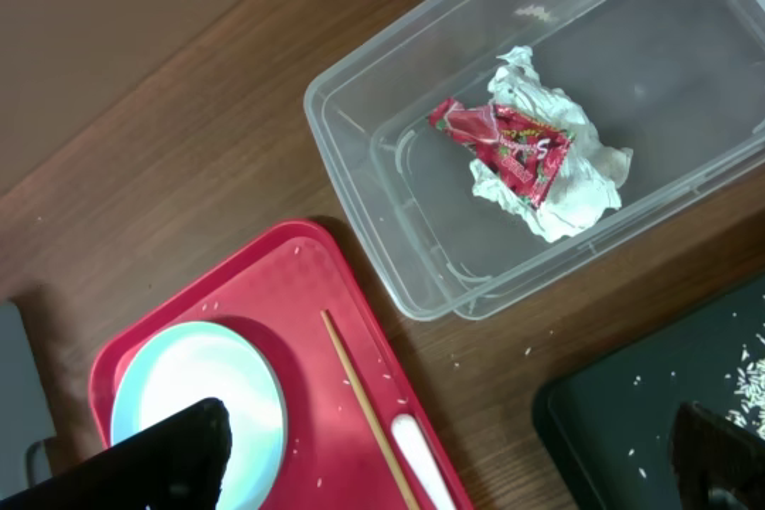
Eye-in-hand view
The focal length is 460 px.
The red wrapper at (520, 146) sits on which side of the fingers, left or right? Right
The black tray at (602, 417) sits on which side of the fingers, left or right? Right
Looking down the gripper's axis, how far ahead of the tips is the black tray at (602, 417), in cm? 18.3 centimeters
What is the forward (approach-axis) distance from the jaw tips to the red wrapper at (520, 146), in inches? 10.1 inches
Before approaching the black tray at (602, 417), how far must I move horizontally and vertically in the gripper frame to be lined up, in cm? Right 11.1 centimeters, down 17.5 centimeters
